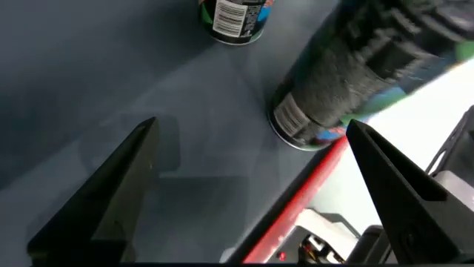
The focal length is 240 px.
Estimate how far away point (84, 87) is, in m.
0.19
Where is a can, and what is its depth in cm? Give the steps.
Pixel: (232, 18)
Edges: (201, 22), (265, 22)
Apparent size = 265 - 201 = 64 px
Actual size ≈ 5.7 cm
Depth = focal length × actual size / apparent size = 240 × 5.7 / 64 = 21.4 cm
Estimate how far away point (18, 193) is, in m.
0.15
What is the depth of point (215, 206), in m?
0.17
